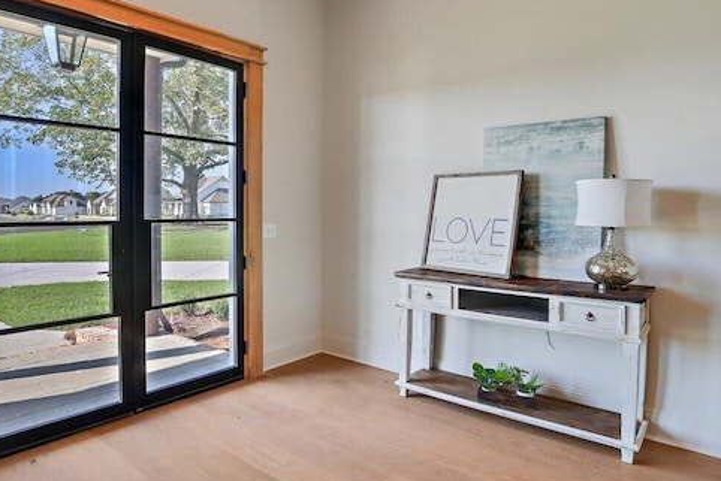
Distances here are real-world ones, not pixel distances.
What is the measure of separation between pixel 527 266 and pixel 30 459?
3156 millimetres

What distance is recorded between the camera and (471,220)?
3431 millimetres

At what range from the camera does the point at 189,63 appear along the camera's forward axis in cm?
323

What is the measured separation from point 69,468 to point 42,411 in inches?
18.8

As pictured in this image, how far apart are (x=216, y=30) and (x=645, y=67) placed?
9.24ft

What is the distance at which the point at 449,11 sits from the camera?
3.57 meters

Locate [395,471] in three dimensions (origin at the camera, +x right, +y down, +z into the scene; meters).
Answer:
(0.17, 1.19, 2.55)

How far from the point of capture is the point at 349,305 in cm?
430

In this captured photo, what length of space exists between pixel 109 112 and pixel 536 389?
10.5 feet

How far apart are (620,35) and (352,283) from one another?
8.76ft

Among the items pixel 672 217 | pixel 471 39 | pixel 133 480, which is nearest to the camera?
pixel 133 480

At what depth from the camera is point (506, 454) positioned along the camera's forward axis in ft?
9.10

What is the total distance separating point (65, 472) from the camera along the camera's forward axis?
236 cm

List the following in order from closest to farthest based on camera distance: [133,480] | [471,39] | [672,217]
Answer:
[133,480] < [672,217] < [471,39]

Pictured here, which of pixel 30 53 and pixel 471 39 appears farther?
pixel 471 39

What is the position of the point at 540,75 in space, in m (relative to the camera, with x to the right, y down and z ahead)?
(1.20, -1.12, 3.24)

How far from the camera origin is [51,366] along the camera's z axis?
2711 millimetres

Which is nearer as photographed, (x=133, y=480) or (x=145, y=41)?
(x=133, y=480)

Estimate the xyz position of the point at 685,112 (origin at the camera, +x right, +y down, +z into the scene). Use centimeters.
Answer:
(183, -73, 283)

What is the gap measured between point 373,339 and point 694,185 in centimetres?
250

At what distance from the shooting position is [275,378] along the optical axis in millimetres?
3788

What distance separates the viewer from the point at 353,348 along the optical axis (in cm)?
428
